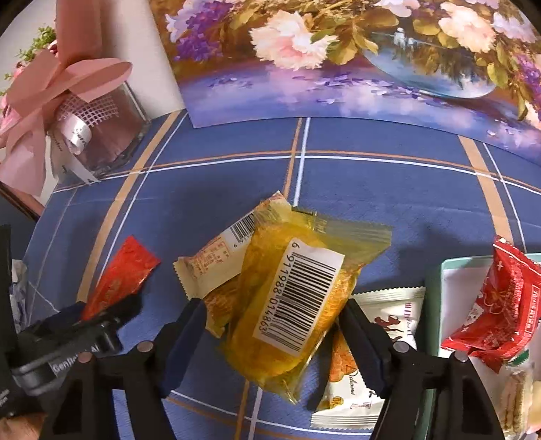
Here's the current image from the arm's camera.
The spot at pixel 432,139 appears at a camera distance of 19.5 cm.
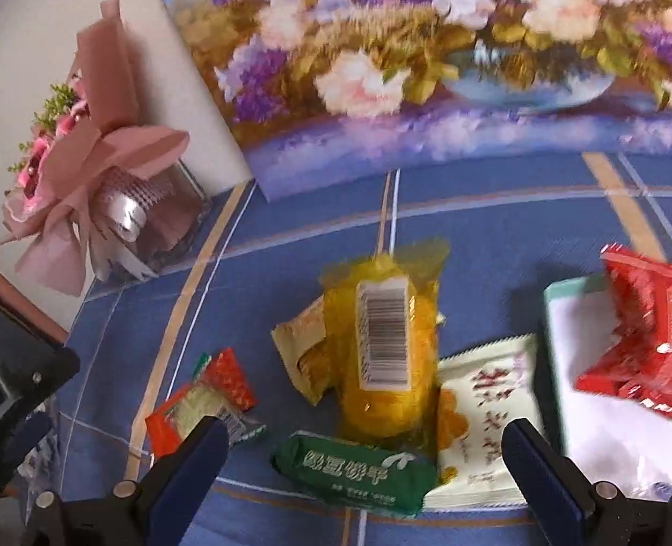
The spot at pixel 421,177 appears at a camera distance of 30.2 cm.
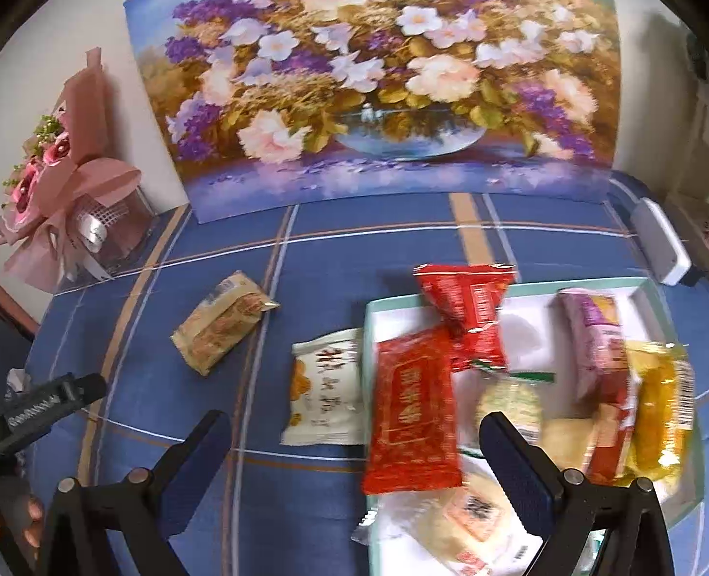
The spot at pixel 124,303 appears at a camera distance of 33.5 cm.
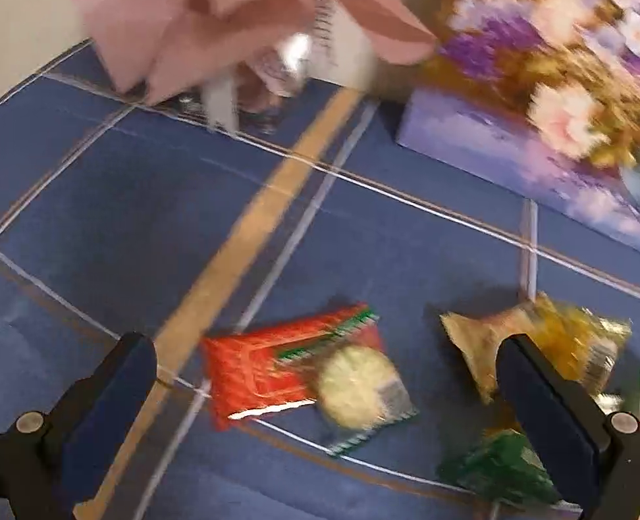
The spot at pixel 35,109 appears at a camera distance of 37.0 cm.
